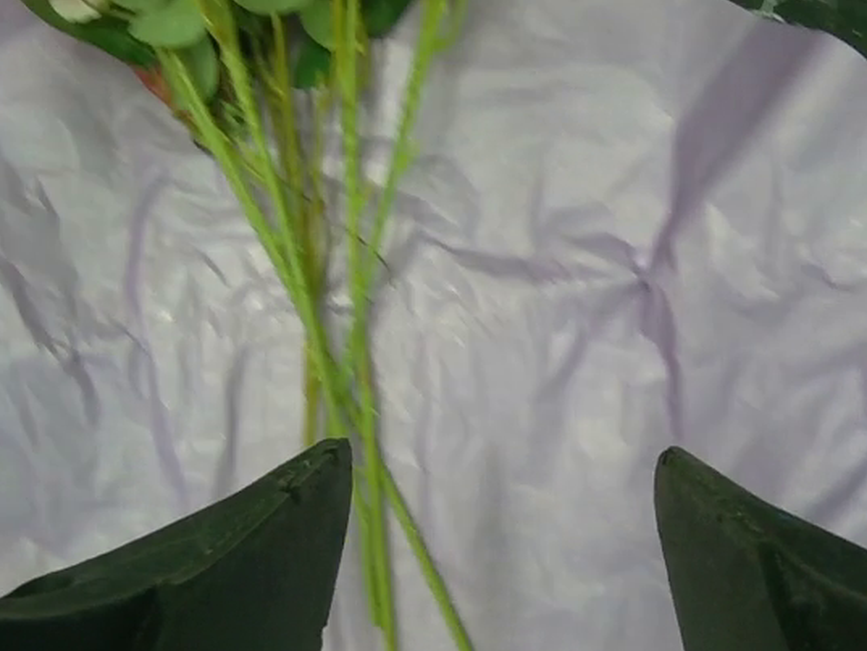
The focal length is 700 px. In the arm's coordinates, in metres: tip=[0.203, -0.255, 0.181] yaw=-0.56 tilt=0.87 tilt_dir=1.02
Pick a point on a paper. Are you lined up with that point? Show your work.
Paper: at (725, 267)
Where the gripper would land if lowered straight down: (510, 414)
Offset right in the image ≈ 0.085 m
Offset up in the image ≈ 0.060 m
Image right, in the arm's axes = (cos(yaw), sin(yaw)) = (cos(-0.56), sin(-0.56)) = (0.847, -0.531)
Image up, in the arm's axes = (-sin(yaw), cos(yaw)) = (0.531, 0.847)
Move = offset right * image right + offset up * image up = 0.085 * (0.847, -0.531) + 0.060 * (0.531, 0.847) = (0.104, 0.006) m
Target = tip + move = (0.203, -0.255) + (0.104, 0.006) = (0.307, -0.249) m
Length of the move = sqrt(0.104^2 + 0.006^2) = 0.104 m
Lined up (within 0.02 m)? 0.104 >= 0.02, so no
